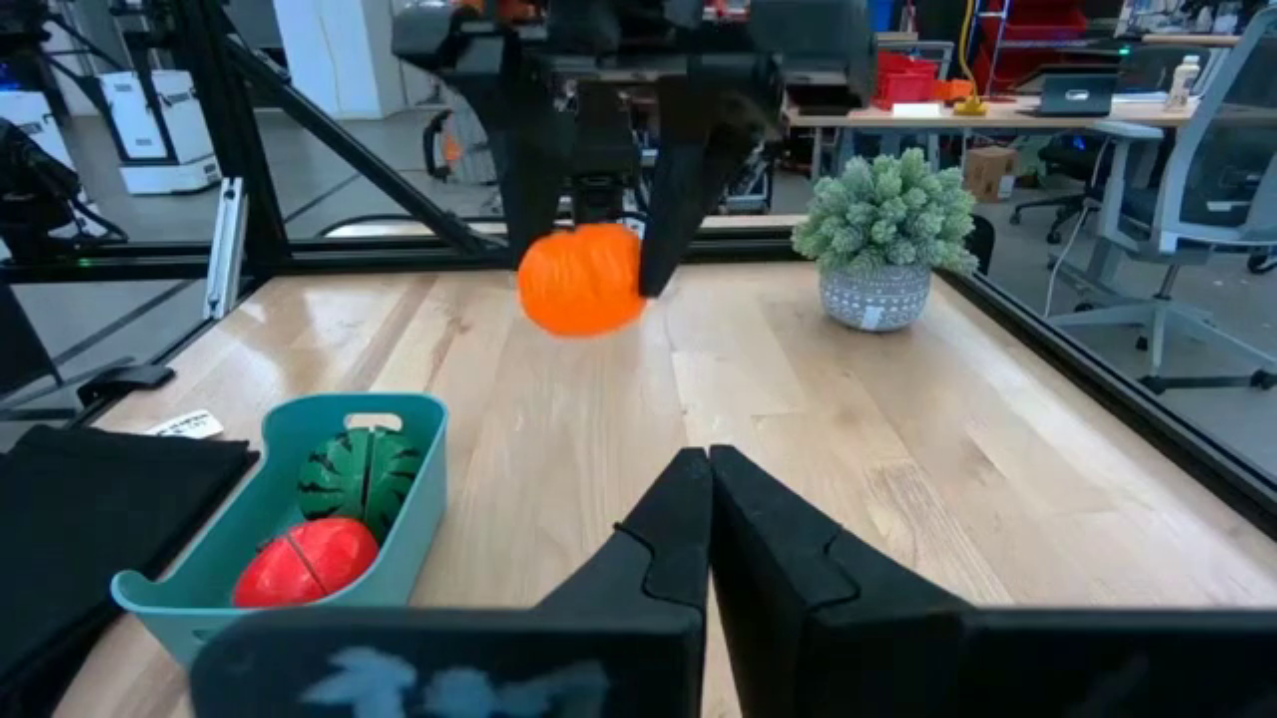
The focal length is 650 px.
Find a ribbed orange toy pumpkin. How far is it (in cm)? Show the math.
Pixel: (583, 300)
Edges: (519, 287), (638, 275)
Span in the image = sqrt((638 - 519)^2 + (287 - 275)^2) = 120 px
Actual span ≈ 4.4 cm
Depth = focal length * actual span / span in the image = 650 * 4.4 / 120 = 23.8 cm
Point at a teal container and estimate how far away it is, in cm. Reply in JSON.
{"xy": [236, 527], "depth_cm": 31.6}
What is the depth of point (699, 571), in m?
0.064
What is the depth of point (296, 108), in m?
0.628
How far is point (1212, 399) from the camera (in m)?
1.981
